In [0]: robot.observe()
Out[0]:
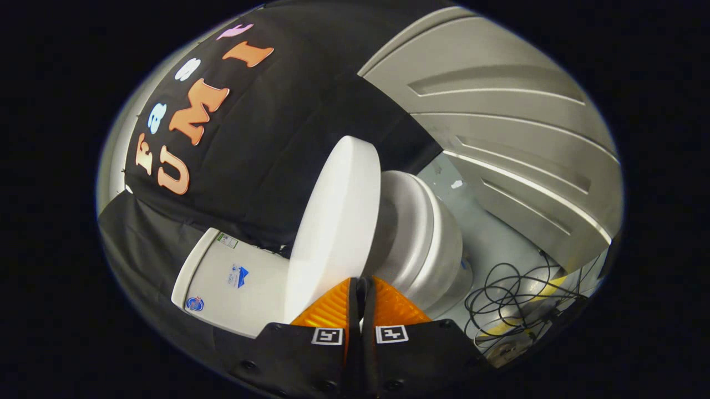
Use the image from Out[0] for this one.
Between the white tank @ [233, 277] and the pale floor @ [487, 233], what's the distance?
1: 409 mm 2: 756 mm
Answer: 2
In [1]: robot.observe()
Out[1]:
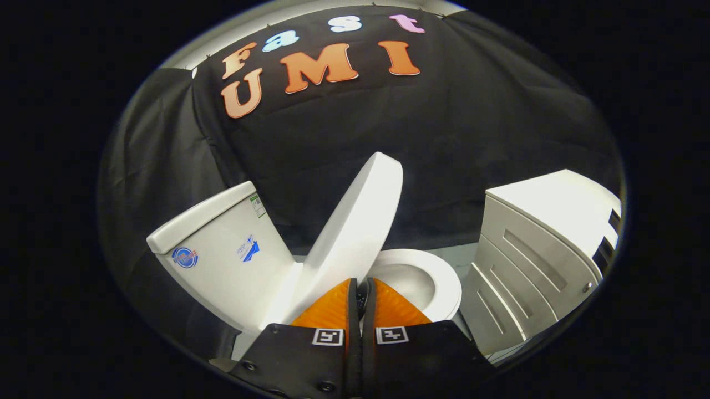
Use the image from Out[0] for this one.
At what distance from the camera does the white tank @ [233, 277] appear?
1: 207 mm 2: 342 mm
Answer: 2
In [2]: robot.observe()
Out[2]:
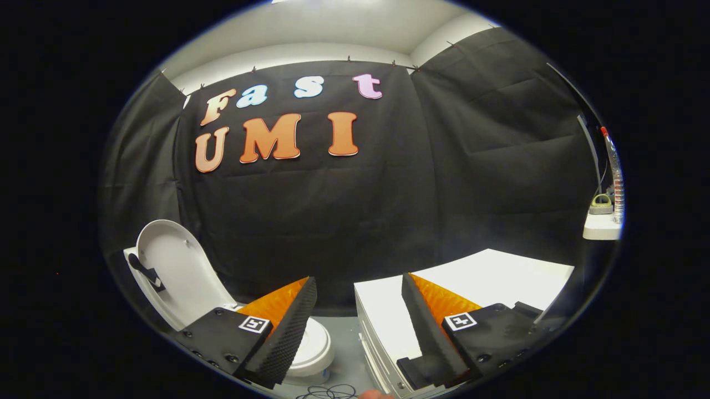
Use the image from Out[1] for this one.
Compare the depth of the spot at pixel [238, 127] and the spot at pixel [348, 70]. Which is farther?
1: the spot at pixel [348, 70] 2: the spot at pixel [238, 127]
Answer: 2
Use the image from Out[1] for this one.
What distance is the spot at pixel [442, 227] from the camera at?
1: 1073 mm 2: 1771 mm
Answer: 1
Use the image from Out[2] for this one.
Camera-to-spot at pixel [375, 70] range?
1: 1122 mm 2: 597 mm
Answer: 1
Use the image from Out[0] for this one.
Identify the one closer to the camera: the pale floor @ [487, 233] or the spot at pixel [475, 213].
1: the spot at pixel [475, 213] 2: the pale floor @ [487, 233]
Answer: 2
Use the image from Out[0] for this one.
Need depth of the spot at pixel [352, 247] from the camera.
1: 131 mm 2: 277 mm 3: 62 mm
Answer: 1
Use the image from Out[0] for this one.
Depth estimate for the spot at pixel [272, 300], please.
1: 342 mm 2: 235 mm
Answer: 1
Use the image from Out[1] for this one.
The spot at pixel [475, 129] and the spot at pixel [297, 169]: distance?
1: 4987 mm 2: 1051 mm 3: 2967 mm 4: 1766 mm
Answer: 2
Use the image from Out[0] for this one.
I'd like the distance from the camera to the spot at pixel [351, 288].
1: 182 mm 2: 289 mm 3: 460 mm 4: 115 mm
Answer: 4
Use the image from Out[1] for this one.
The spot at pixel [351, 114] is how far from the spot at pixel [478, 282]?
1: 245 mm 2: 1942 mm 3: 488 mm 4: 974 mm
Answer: 4
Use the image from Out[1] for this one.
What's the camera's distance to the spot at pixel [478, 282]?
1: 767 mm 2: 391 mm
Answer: 2
